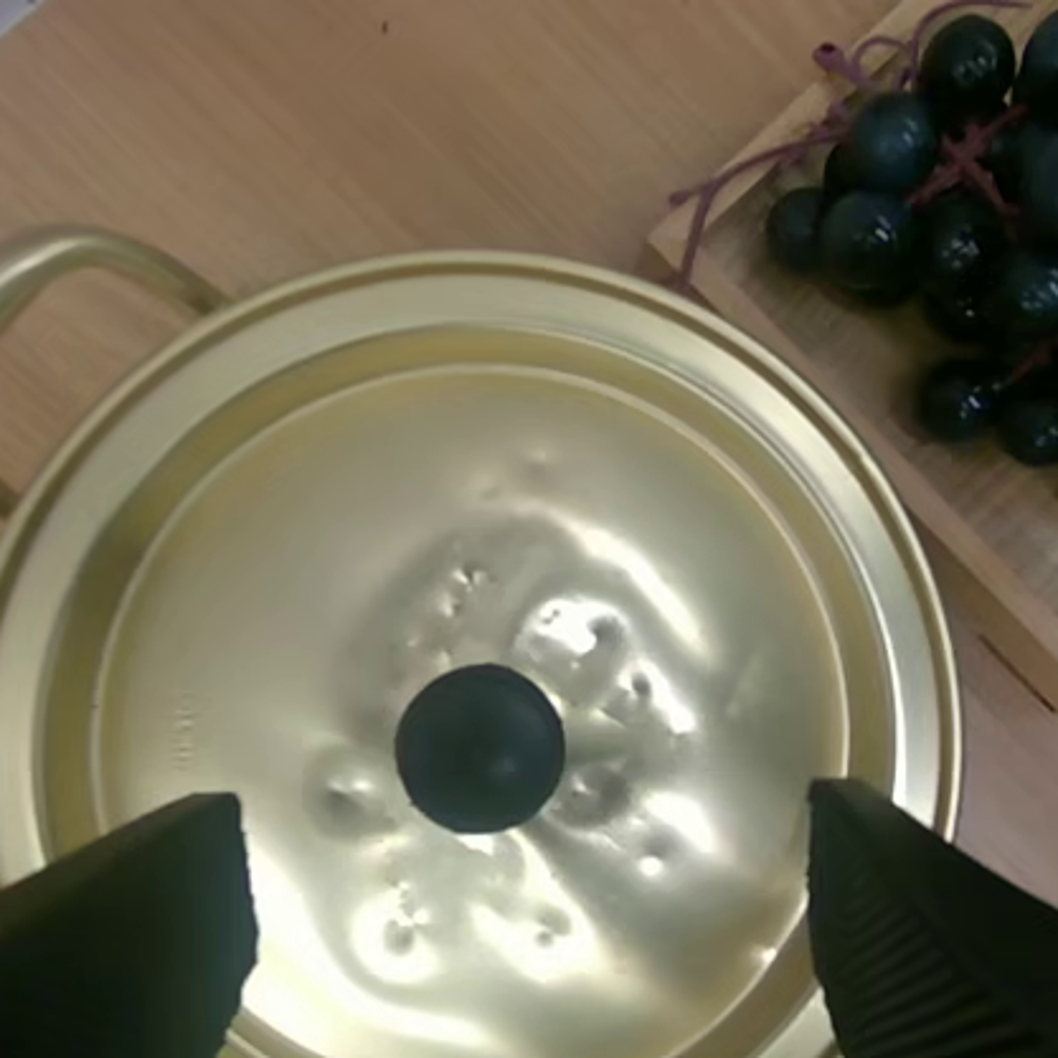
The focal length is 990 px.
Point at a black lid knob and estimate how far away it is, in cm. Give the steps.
Position in the image: (483, 734)
Edge pixels: (397, 748), (564, 748)
Apparent size = 564 − 397 = 167 px
Actual size ≈ 2.5 cm
Depth = focal length × actual size / apparent size = 990 × 2.5 / 167 = 14.8 cm
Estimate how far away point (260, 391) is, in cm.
16.8
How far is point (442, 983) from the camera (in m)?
0.167
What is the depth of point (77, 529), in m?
0.160
